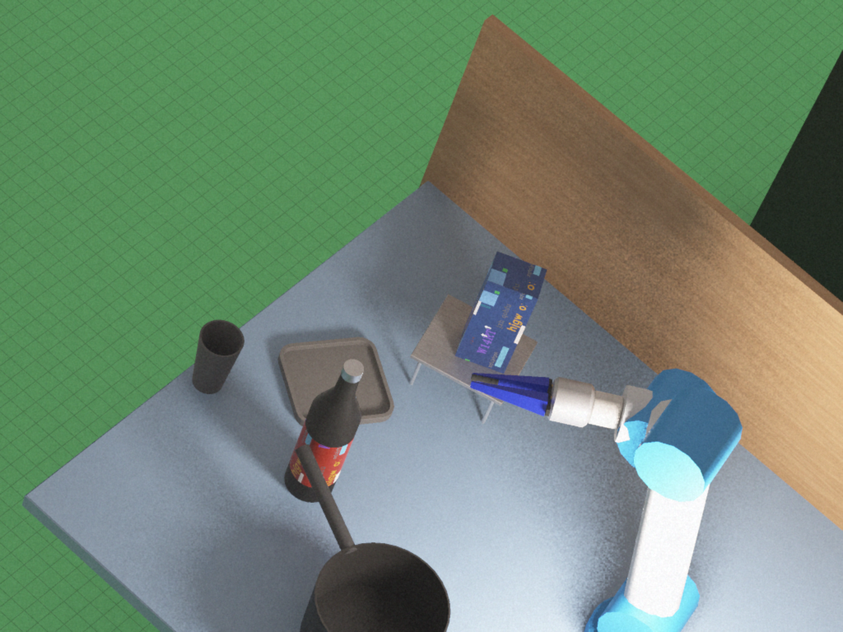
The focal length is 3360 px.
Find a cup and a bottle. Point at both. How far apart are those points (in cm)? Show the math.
Cup: at (216, 355), depth: about 498.1 cm
Bottle: at (328, 432), depth: about 486.0 cm
Difference in the image plane: about 20.2 cm
Depth difference = 498.1 - 486.0 = 12.1 cm
Distance = sqrt(difference in the image plane^2 + depth difference^2) = sqrt(20.2^2 + 12.1^2) = 23.5 cm
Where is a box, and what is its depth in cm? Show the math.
Pixel: (500, 312)
Edge pixels: (475, 301), (526, 323)
Apparent span = sqrt((526 - 475)^2 + (323 - 301)^2) = 56 px
Real span: about 8.4 cm
Depth = focal length * real span / apparent span = 3360 * 8.4 / 56 = 504.0 cm
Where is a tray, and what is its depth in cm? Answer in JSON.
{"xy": [323, 369], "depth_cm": 515.2}
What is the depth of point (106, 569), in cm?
485.4
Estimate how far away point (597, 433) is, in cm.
521.1
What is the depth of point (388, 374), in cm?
518.1
